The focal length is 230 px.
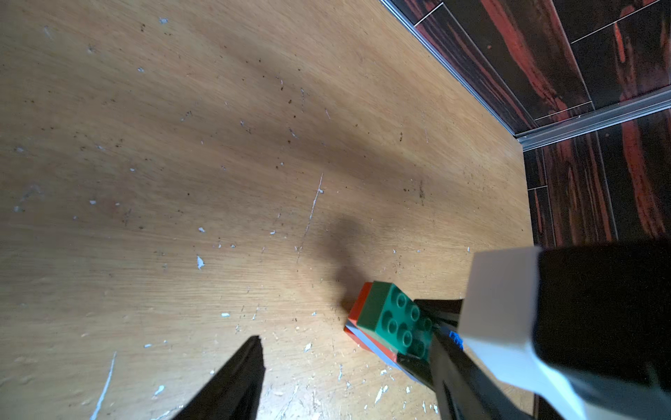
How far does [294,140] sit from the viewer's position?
22.1cm

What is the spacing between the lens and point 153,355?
141 mm

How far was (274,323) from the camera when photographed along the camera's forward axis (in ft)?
0.614

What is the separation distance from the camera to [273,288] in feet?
0.624

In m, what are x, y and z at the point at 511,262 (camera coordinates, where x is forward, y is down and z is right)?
(0.078, 0.015, 0.055)

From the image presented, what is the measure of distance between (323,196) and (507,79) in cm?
53.4

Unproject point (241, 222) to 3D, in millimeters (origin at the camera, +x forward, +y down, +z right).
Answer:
(182, 7, -78)

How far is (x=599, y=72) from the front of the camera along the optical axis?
1.595ft

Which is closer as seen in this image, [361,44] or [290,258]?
[290,258]

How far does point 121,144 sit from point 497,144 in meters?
0.683

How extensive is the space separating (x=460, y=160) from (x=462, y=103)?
0.452 feet

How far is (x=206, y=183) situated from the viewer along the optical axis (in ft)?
0.560

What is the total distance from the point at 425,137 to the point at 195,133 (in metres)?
0.314

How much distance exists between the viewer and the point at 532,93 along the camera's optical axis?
0.546 metres

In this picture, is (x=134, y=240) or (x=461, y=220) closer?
(x=134, y=240)

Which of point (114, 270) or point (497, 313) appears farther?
point (114, 270)

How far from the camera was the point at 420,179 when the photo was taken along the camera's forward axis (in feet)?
1.120
